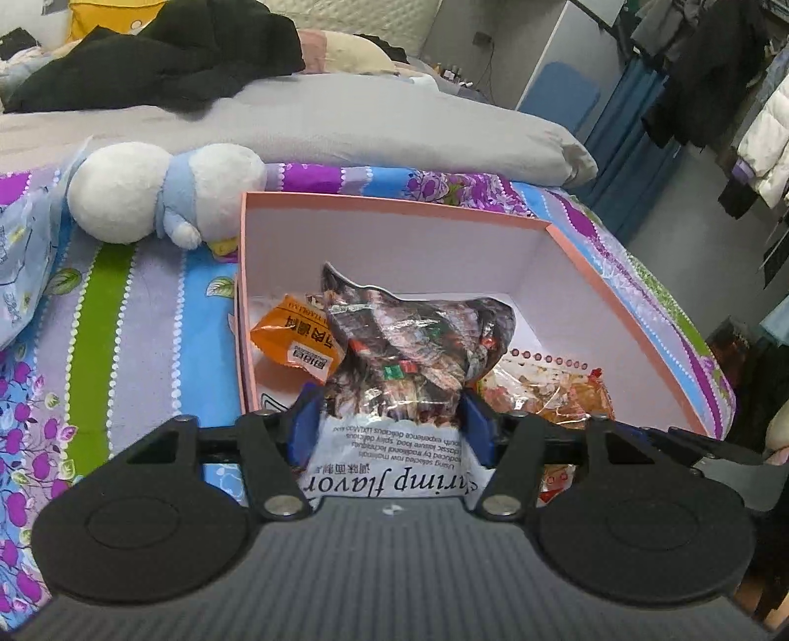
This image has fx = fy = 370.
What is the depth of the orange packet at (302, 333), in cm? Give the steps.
Physical span ≈ 5.0 cm
Edges: (284, 365), (316, 309)
Span in pixels = √((316 − 284)² + (365 − 309)²) = 64 px
Depth = focal length × physical span / span in pixels = 370 × 5.0 / 64 = 28.9 cm
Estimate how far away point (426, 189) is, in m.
0.519
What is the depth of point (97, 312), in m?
0.261
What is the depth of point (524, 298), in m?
0.435
